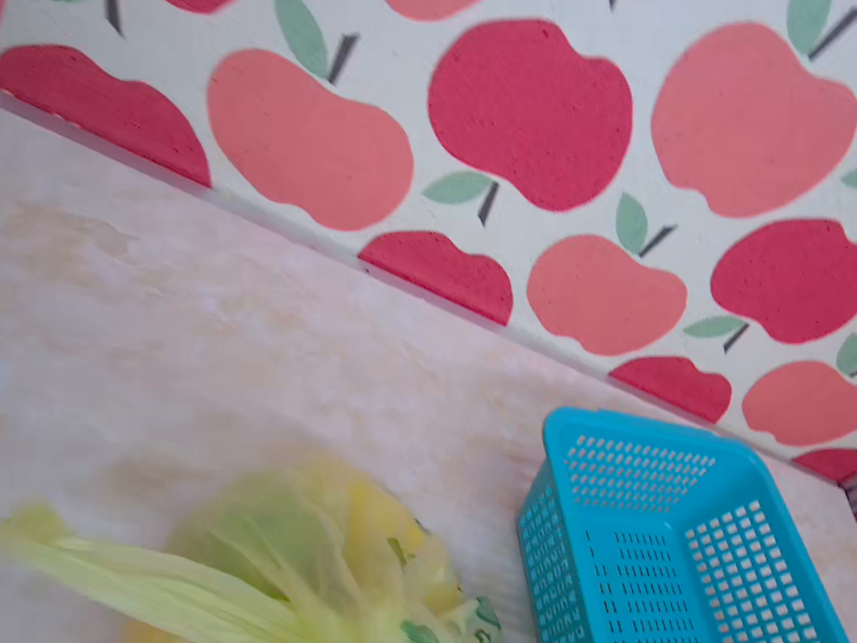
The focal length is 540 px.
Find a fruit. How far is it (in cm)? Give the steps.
Position in the image: (53, 78)
Edges: (97, 135), (123, 80)
Size in the image = √((123 - 97)² + (135 - 80)²) = 61 px
Actual size ≈ 5.6 cm
Depth = focal length × actual size / size in the image = 540 × 5.6 / 61 = 49.6 cm
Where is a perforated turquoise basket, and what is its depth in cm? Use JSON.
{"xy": [679, 598], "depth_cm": 51.8}
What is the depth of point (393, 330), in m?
0.527
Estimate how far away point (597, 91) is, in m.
0.460
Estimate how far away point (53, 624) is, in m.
0.289
